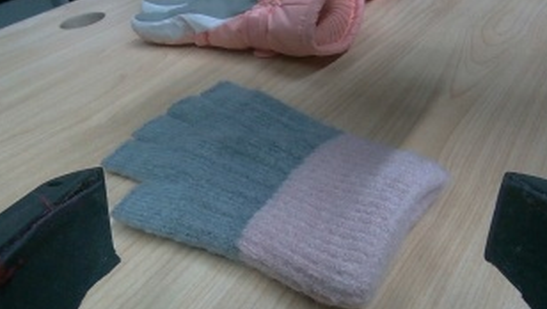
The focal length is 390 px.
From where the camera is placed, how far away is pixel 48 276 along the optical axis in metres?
0.067

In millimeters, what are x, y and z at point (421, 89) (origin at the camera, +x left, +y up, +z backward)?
(-91, 39, -240)

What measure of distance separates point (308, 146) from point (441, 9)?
0.751 feet

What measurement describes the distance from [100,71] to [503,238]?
1.012 ft

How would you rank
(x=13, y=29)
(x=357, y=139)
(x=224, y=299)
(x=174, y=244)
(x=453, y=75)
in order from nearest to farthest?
1. (x=224, y=299)
2. (x=174, y=244)
3. (x=357, y=139)
4. (x=453, y=75)
5. (x=13, y=29)

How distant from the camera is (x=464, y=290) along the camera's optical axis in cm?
13.5

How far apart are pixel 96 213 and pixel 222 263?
0.079m

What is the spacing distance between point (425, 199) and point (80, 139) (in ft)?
0.654

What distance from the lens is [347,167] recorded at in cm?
16.4

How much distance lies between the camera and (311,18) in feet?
0.825

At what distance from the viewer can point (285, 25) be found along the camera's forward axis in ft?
0.859

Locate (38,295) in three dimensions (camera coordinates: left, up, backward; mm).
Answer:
(40, -24, -64)

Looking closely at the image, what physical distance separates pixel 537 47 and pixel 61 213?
0.305 meters

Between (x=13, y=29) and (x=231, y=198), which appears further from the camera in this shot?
(x=13, y=29)

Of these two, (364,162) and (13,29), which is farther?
(13,29)

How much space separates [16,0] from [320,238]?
67.29 inches

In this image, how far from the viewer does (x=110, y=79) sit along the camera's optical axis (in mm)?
300

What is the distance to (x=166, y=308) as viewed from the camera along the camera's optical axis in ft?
0.459

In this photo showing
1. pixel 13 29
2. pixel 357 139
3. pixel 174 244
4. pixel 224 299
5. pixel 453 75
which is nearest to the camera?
pixel 224 299

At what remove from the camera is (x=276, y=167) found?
7.03 inches

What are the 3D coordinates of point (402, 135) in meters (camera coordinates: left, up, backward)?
(-0.068, 0.010, -0.207)

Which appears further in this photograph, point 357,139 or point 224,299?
point 357,139

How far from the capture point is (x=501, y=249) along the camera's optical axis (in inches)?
3.45
